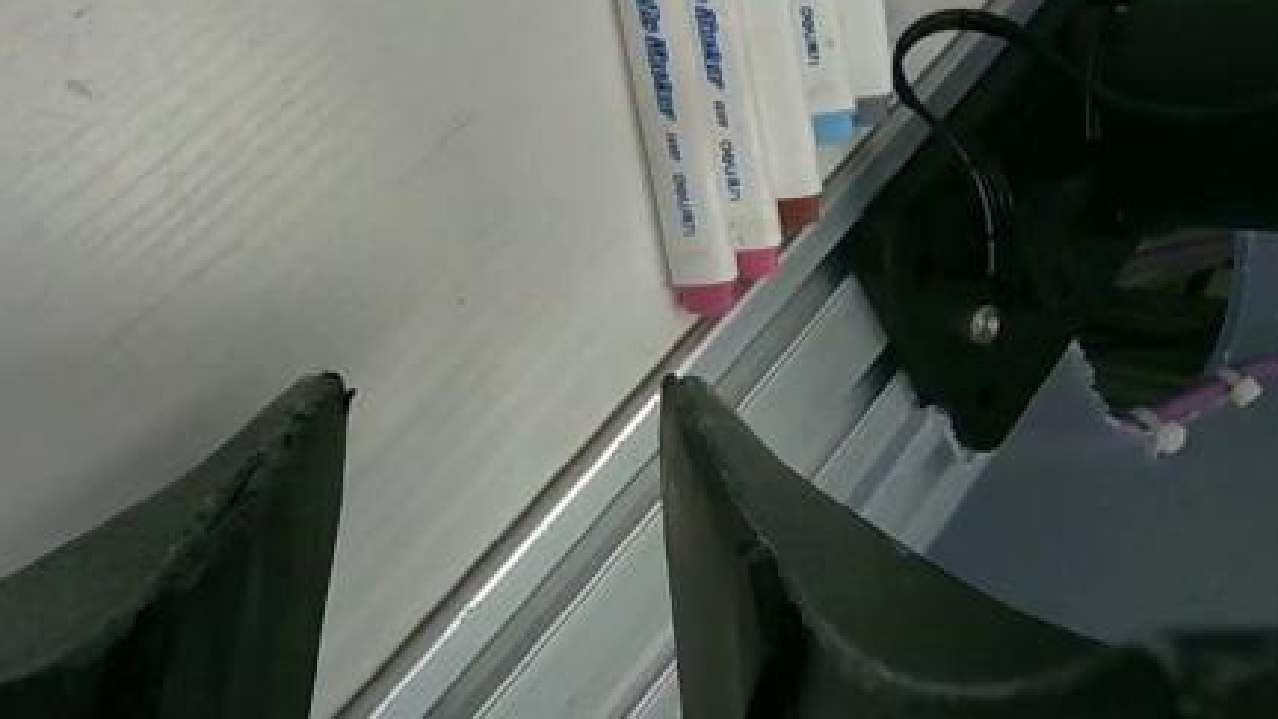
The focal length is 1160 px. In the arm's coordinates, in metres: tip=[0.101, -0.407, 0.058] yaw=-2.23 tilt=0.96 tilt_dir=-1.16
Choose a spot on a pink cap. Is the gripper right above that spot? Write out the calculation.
Pink cap: pixel (714, 300)
Where the gripper would land: (353, 344)
Error right in the image ≈ 0.073 m
Error up in the image ≈ 0.004 m
Image right, in the arm's axes = (cos(yaw), sin(yaw)) = (cos(-2.23), sin(-2.23)) = (-0.612, -0.790)
Image up, in the arm's axes = (-sin(yaw), cos(yaw)) = (0.790, -0.612)
Move = error right · image right + error up · image up = 0.073 · (-0.612, -0.790) + 0.004 · (0.790, -0.612) = (-0.042, -0.060) m
Goal = tip + move = (0.101, -0.407) + (-0.042, -0.060) = (0.059, -0.467) m
Distance to move = √((-0.042)² + (-0.060)²) = 0.073 m
Lined up (within 0.02 m)? 0.073 ≥ 0.02, so no
